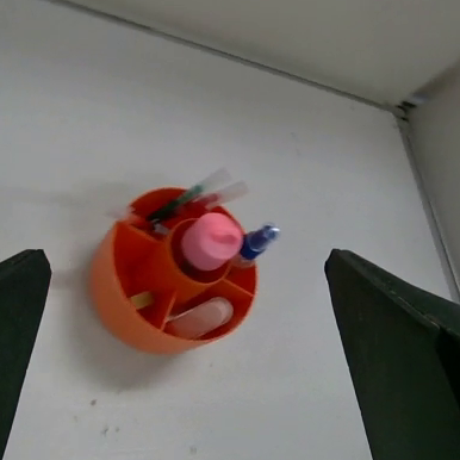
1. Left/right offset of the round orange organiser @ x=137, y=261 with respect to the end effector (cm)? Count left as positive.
5.8
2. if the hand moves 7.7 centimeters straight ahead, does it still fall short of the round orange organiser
yes
